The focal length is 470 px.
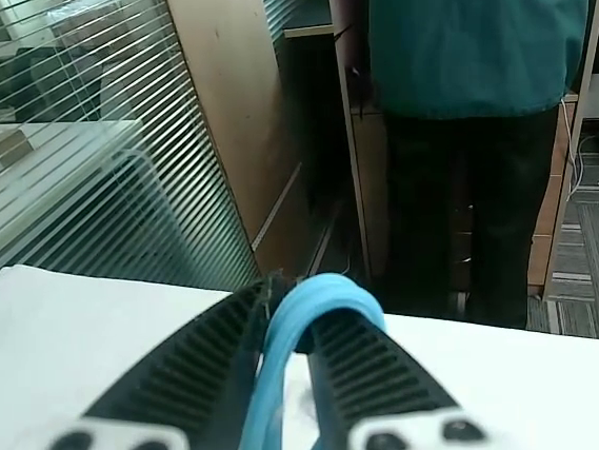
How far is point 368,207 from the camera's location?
1488 millimetres

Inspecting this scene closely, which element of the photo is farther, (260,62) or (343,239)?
(343,239)

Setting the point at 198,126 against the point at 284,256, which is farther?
the point at 284,256

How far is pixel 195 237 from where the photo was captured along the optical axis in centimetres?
119.1

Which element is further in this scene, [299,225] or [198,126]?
[299,225]

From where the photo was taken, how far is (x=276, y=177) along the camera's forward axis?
1553 millimetres

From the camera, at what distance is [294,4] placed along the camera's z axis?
168.4cm

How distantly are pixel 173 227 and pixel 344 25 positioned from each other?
0.631 meters

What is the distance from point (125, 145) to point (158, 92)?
155 mm

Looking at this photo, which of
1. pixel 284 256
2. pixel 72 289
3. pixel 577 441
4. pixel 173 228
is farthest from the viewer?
pixel 284 256

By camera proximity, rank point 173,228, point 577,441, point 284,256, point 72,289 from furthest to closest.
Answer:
point 284,256 > point 173,228 > point 72,289 > point 577,441

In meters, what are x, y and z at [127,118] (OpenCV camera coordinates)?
(-0.345, -0.214, 0.963)

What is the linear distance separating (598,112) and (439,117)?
162.8cm

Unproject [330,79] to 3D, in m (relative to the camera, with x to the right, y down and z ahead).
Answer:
(0.123, -0.586, 1.899)

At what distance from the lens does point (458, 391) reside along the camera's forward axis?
0.446 m

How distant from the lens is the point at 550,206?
127.9 cm

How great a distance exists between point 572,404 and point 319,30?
140.1cm

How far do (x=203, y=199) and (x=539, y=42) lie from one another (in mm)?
815

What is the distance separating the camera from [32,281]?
696 mm

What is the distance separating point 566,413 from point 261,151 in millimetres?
1156

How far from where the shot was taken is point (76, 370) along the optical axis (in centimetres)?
54.5

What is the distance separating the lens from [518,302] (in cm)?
129.8

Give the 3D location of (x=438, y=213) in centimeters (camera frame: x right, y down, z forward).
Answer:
(36.0, -3.0, 121.8)
